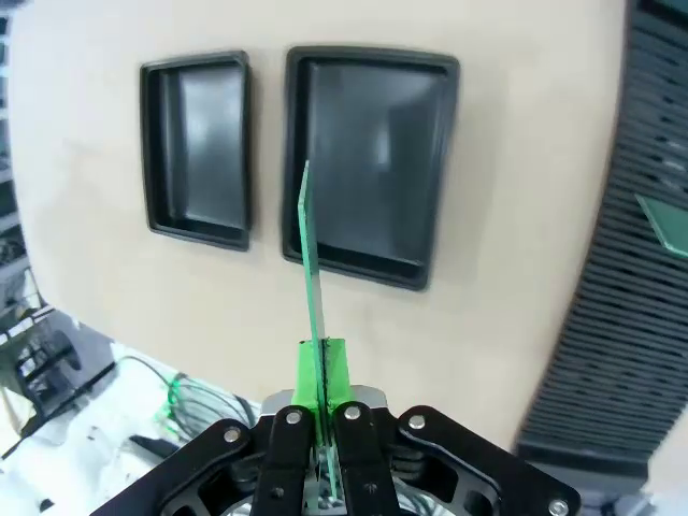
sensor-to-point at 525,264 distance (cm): 31
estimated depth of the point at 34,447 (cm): 57
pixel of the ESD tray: 371,60
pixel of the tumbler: Can't see any tumbler
